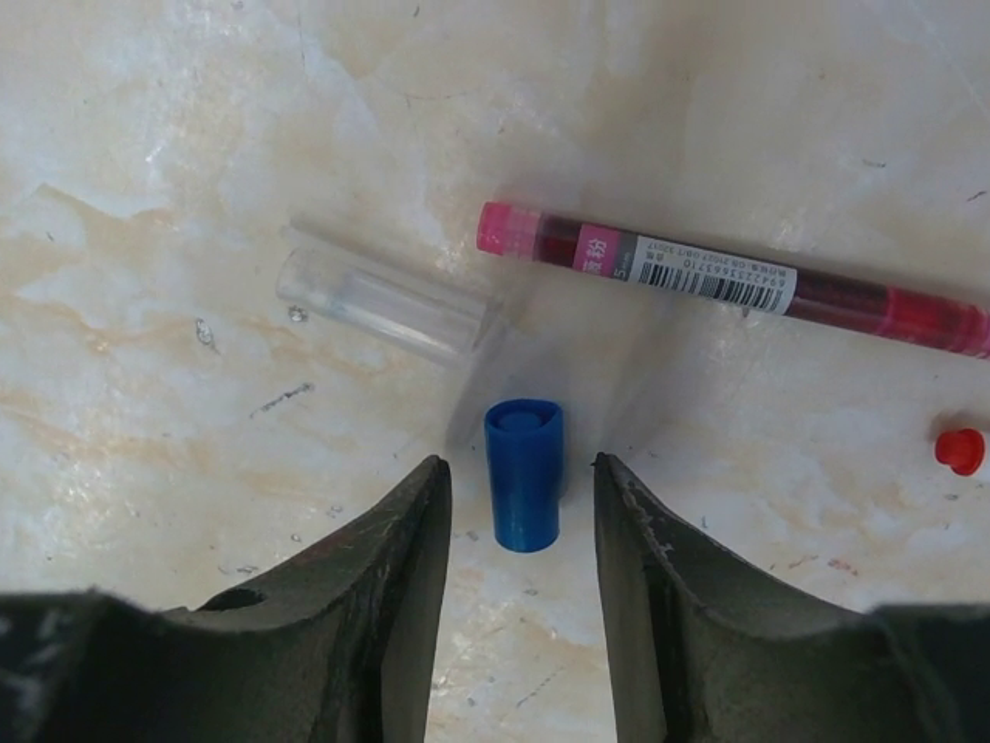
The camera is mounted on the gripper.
How far do I shift left or right to line up with the red cap seen at x=961, y=445? Answer in inches. Count right as positive. -> +3.5
The blue cap seen at x=523, y=421: nearer than 1 inch to the end effector's fingertips? True or false? -> True
